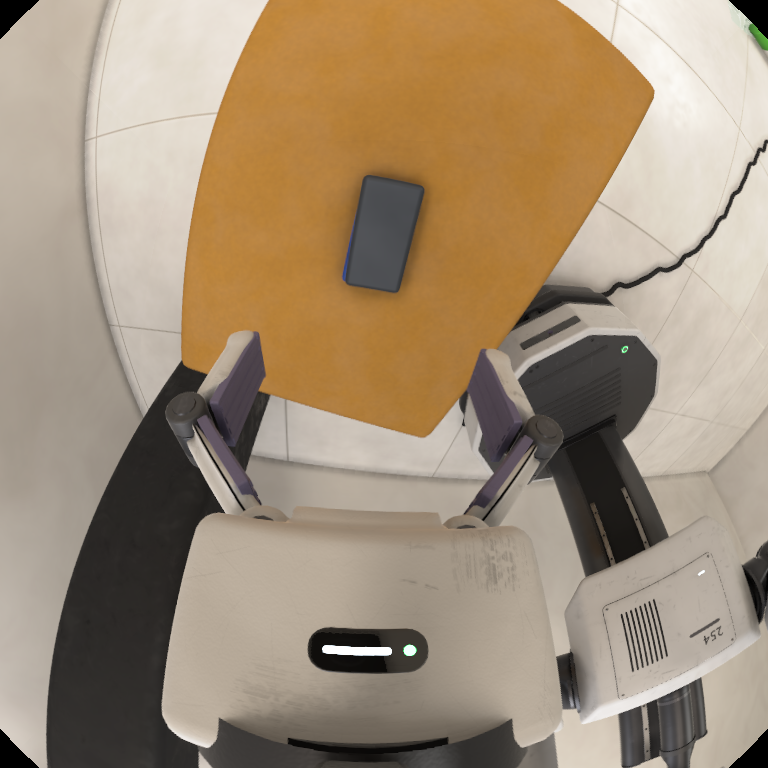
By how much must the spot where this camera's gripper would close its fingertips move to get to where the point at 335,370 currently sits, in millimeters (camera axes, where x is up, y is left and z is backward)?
(5, 48, -214)

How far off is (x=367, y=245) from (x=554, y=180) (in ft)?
0.601

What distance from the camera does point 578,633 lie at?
30.7 cm

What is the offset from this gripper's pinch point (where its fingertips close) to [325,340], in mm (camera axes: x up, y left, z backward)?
(36, 55, -187)

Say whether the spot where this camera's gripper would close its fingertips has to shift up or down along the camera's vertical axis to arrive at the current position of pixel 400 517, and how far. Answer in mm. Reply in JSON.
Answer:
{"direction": "down", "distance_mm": 39}

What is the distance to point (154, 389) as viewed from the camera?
0.919 meters

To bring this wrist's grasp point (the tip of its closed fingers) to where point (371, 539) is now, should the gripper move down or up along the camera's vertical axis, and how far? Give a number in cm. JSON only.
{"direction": "down", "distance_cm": 3.9}

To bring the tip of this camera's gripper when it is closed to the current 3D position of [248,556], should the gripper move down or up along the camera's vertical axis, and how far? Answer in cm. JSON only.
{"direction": "down", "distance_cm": 4.1}

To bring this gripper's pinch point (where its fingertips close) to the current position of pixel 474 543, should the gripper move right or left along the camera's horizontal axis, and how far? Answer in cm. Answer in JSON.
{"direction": "right", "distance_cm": 2.4}

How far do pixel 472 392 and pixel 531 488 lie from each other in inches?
56.03

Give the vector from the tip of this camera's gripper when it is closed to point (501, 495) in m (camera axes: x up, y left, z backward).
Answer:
(-0.041, -0.039, 0.059)

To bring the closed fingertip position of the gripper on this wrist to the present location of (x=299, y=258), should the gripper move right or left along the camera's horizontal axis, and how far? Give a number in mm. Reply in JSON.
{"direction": "left", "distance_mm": 71}

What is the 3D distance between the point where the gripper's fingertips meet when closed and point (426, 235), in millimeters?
173

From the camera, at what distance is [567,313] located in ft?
1.833

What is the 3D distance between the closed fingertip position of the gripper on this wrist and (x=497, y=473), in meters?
0.075

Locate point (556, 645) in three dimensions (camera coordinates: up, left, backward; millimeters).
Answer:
(-967, -638, -732)

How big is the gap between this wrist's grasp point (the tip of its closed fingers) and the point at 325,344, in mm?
201

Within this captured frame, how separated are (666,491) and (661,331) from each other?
1.468m

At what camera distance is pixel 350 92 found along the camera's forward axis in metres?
0.166

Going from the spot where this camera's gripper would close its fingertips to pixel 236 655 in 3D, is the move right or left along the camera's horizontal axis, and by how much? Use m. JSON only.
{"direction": "left", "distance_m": 0.017}
